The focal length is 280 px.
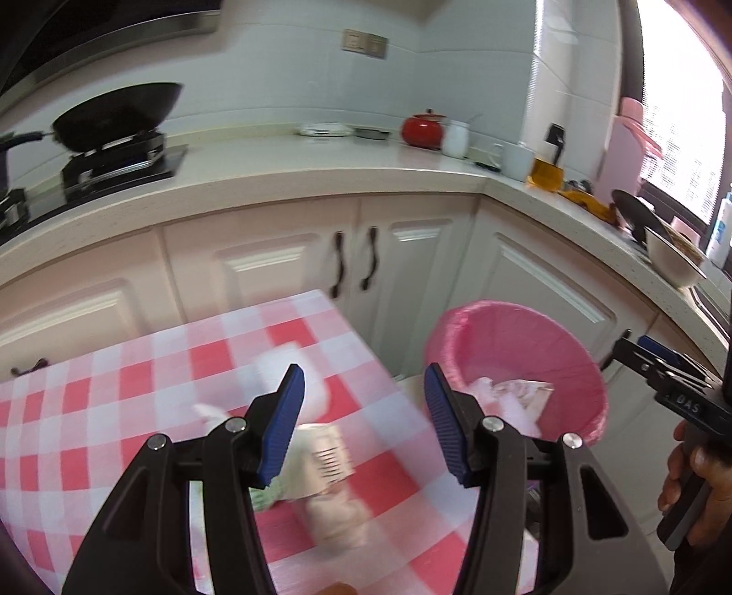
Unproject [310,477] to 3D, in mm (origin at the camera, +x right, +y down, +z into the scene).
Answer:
(-44, 142, 192)

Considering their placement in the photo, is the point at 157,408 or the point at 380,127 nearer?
the point at 157,408

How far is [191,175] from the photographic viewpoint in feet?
0.94

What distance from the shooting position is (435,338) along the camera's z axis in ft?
1.01

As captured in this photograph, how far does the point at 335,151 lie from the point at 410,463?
502 mm

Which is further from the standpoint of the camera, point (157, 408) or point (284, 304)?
point (284, 304)

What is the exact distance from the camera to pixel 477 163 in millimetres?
631

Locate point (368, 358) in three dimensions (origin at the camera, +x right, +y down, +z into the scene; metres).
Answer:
(0.005, 0.073, 0.357)

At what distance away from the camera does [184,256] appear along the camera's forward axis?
31.9 cm

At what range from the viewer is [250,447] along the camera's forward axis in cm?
7.2

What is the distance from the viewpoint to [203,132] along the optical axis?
0.62 m

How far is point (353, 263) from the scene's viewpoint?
1.611 ft

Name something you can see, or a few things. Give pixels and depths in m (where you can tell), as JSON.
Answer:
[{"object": "checkered table", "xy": [114, 413]}, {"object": "wrappers", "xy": [320, 457], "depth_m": 0.203}]

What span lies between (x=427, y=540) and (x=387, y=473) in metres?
0.08

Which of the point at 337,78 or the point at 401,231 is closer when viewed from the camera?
the point at 401,231

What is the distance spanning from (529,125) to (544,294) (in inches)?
19.98

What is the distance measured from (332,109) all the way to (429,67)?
1.327 feet

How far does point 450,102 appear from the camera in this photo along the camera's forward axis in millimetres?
745
